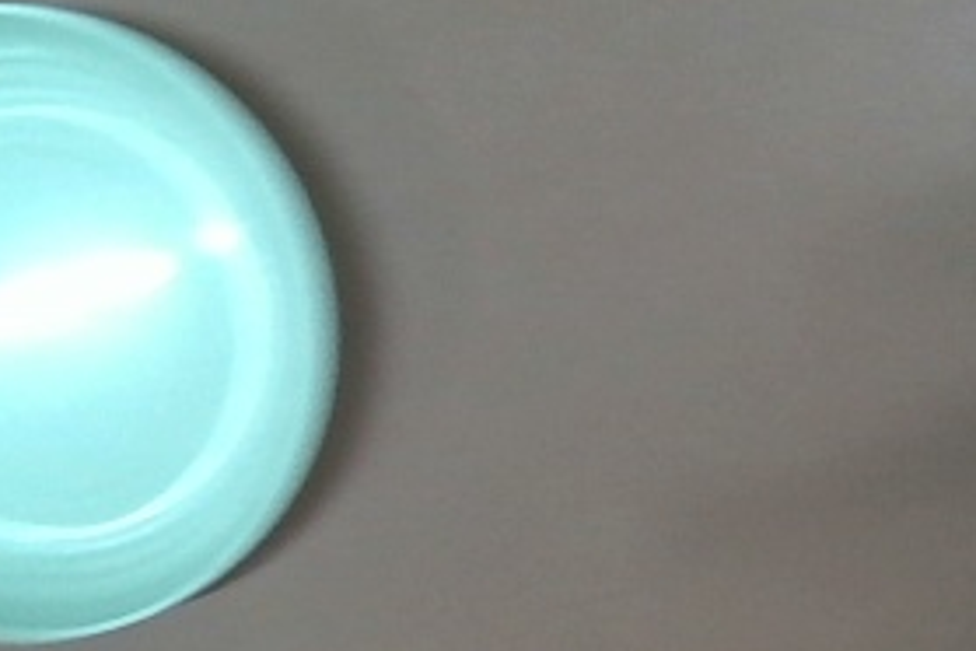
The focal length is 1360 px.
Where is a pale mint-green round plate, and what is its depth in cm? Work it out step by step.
Position in the image: (8, 313)
Opposite edges: (6, 5), (6, 638)
Apparent size = 638 − 5 = 633 px
True size ≈ 19.9 cm
Depth = focal length × true size ÷ apparent size = 1360 × 19.9 ÷ 633 = 42.8 cm
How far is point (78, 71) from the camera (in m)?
0.423
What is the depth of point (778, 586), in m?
0.462
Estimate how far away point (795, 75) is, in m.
0.437
